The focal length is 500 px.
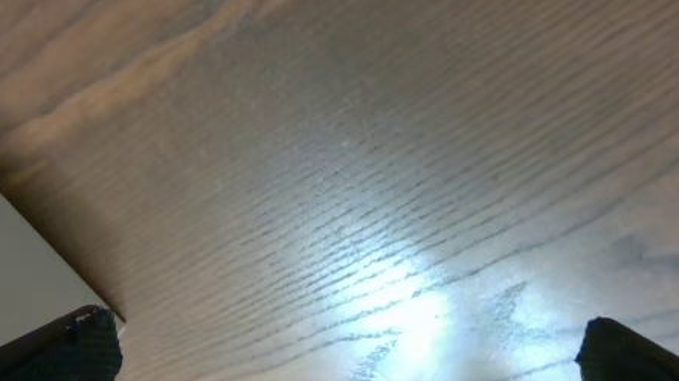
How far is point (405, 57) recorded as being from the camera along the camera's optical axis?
8.85 inches

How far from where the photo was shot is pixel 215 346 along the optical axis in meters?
0.294

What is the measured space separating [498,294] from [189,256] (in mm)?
167

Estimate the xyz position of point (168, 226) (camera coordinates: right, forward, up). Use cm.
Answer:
(-9.2, 26.9, -1.9)

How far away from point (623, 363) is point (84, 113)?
254 millimetres

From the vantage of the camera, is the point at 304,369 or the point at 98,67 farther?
the point at 304,369

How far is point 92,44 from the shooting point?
23.9cm

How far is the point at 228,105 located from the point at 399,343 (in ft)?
0.520

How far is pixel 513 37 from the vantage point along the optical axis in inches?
8.52

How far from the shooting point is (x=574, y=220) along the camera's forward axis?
243 mm

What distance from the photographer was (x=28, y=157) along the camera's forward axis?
26.4 cm

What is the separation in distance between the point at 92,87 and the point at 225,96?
6.9 cm

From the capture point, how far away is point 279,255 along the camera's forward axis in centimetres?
26.8

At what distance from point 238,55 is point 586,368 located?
0.194 m

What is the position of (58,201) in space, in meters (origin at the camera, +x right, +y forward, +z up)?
(-0.154, 0.272, -0.006)

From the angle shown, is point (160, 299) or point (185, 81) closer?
point (185, 81)

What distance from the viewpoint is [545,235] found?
247mm

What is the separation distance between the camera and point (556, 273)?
25.3cm

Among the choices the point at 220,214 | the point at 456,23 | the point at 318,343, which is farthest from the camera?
the point at 318,343

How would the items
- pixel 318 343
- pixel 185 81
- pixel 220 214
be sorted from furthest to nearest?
pixel 318 343 > pixel 220 214 > pixel 185 81

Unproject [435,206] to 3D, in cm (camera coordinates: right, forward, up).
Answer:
(4.8, 24.8, -0.8)

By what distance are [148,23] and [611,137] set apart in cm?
22.4
